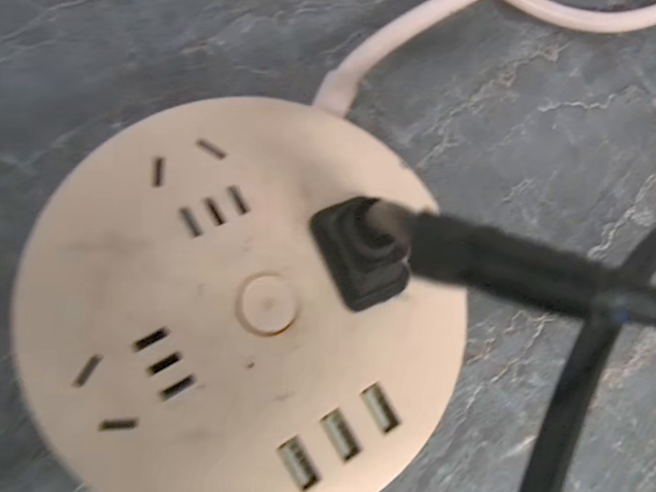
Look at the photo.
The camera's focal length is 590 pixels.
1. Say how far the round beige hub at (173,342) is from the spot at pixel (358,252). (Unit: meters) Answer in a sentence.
The distance of the round beige hub at (173,342) from the spot at pixel (358,252) is about 0.049 meters.
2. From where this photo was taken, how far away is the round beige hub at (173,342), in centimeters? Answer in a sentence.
The round beige hub at (173,342) appears at a camera distance of 16.2 centimeters.
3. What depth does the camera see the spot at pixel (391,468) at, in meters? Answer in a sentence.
The spot at pixel (391,468) lies at roughly 0.158 meters from the camera.
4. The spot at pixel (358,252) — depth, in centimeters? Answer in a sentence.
The spot at pixel (358,252) is at a depth of 15.9 centimeters.
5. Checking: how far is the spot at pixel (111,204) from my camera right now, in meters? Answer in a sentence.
The depth of the spot at pixel (111,204) is 0.168 meters.
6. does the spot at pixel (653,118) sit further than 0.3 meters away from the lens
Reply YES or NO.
NO
